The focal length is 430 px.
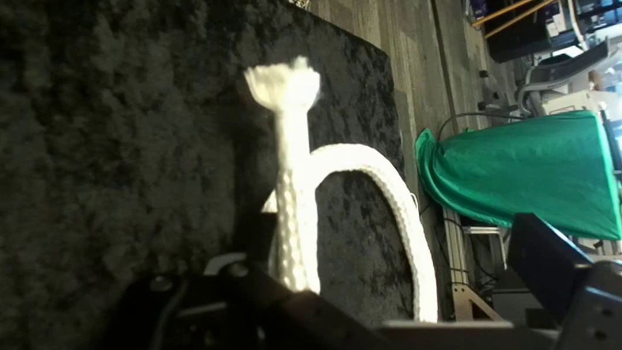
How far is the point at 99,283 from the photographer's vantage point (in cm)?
12.0

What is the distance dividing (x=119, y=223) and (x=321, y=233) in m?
0.096

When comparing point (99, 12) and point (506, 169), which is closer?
point (99, 12)

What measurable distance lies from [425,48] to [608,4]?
1960 mm

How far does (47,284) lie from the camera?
0.110m

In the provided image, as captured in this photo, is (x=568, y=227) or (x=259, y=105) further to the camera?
(x=568, y=227)

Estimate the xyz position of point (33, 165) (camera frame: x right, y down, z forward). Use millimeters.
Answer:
(-71, -2, 111)

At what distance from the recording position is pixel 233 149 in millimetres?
164

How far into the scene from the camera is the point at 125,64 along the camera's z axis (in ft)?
0.440

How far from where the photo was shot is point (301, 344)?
0.085 meters

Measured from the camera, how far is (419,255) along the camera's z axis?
0.850 ft

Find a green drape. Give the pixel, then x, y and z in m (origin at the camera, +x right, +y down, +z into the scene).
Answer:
[525, 170], at (0.845, -0.016, 1.683)

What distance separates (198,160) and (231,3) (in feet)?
0.225

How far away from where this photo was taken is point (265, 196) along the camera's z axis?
174 millimetres

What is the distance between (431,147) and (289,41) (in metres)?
1.991

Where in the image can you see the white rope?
[293, 187]

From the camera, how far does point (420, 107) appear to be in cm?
225.1

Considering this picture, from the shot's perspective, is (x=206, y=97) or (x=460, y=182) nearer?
(x=206, y=97)

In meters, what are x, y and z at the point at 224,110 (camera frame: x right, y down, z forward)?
(-0.033, -0.024, 0.163)
